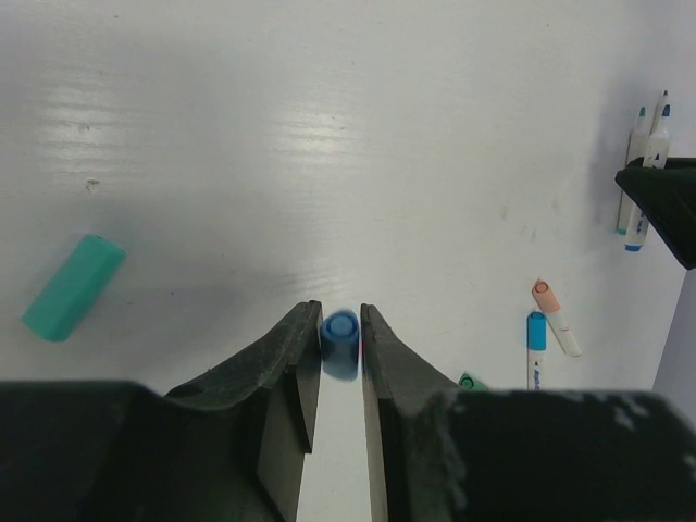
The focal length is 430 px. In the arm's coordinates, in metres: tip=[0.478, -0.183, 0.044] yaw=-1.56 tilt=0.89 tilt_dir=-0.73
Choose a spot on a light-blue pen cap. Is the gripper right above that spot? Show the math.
Light-blue pen cap: at (535, 320)
Spot straight below the gripper: (290, 286)
Offset right in the picture ≈ 0.206 m
Offset up in the picture ≈ -0.071 m
Picture right, in the arm's axes = (cos(yaw), sin(yaw)) = (cos(-1.56), sin(-1.56)) = (0.011, -1.000)
Picture up, in the arm's axes = (-sin(yaw), cos(yaw)) = (1.000, 0.011)
Move = offset right × picture right + offset up × picture up = 0.206 × (0.011, -1.000) + (-0.071) × (1.000, 0.011) = (-0.069, -0.207) m
New position = tip + move = (0.478, -0.183) + (-0.069, -0.207) = (0.409, -0.390) m
Distance to move = √((-0.069)² + (-0.207)²) = 0.218 m
Lined up (within 0.02 m)? 0.218 ≥ 0.02, so no
